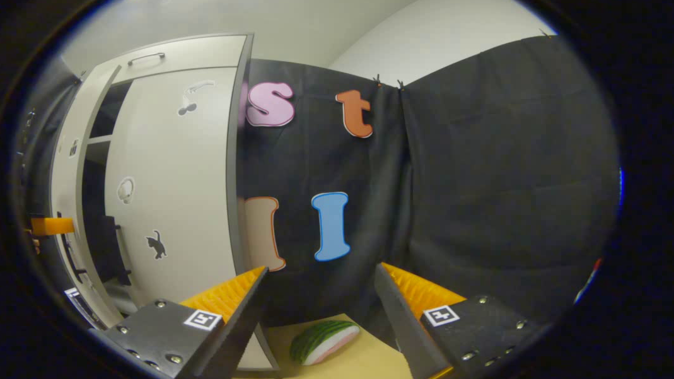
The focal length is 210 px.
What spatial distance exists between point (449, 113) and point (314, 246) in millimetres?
877

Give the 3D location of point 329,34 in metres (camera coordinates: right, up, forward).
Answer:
(-0.031, 1.741, 1.462)

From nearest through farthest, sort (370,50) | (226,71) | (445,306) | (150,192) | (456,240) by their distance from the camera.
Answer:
(445,306) → (150,192) → (226,71) → (456,240) → (370,50)

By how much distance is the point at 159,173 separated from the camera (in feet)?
0.762

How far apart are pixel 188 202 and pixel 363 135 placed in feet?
2.481

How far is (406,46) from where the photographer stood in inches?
41.45

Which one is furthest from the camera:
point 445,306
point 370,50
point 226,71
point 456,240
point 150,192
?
point 370,50

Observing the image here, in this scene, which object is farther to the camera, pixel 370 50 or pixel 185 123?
pixel 370 50

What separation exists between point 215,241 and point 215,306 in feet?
0.756

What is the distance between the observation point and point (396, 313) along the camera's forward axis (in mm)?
93

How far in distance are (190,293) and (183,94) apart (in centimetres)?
40.8

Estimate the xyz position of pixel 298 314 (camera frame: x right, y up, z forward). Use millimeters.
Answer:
(-156, -632, 731)

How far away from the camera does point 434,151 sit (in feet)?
2.745

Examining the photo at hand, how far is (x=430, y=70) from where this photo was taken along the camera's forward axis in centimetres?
93.1

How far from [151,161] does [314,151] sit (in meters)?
0.594

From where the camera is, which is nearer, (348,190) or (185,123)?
(185,123)

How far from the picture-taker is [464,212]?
71.0cm

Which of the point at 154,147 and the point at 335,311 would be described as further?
the point at 335,311

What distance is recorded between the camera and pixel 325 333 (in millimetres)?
526

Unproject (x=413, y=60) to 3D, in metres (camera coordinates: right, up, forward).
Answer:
(0.537, 0.958, 1.024)

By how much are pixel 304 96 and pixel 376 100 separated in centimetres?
37.7

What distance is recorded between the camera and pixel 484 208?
0.634 m

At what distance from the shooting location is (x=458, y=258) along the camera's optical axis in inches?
27.48
